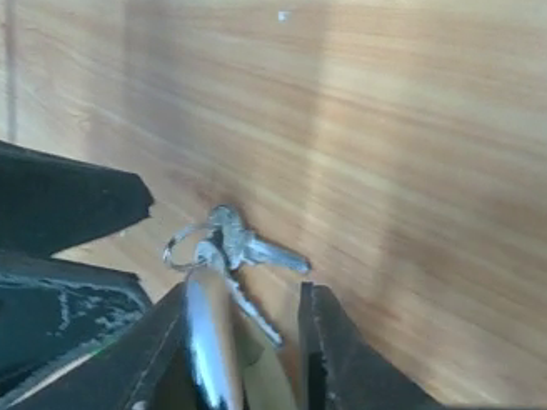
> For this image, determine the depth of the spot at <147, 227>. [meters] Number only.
0.258
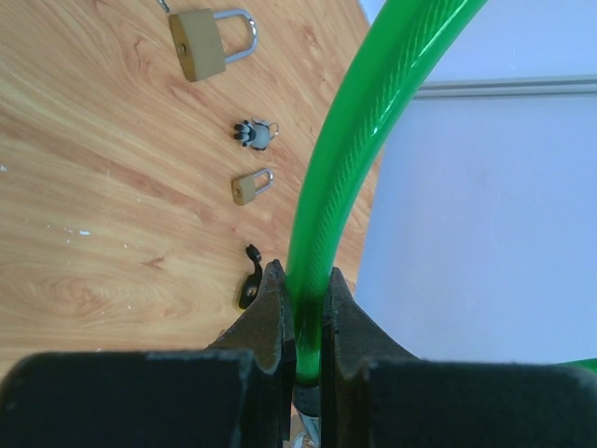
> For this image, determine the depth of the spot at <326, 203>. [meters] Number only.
0.090
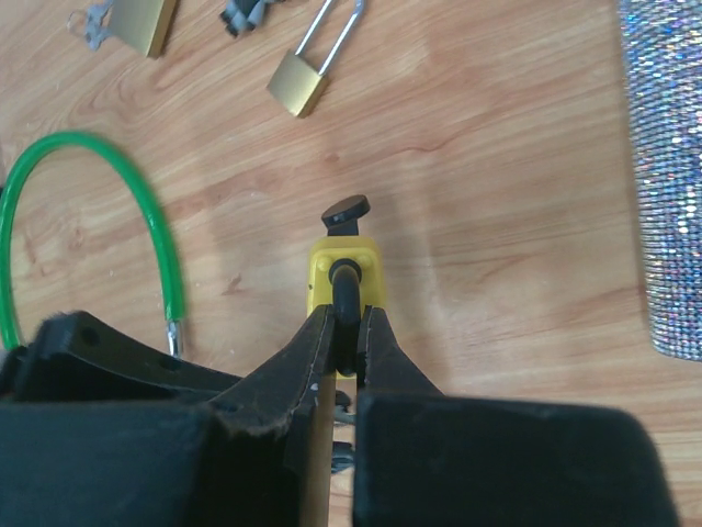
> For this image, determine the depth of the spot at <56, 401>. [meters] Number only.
0.169
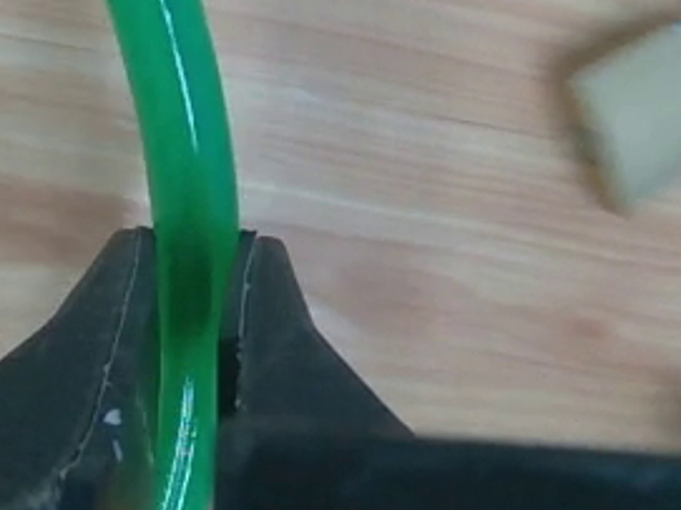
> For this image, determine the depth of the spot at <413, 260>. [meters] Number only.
0.211
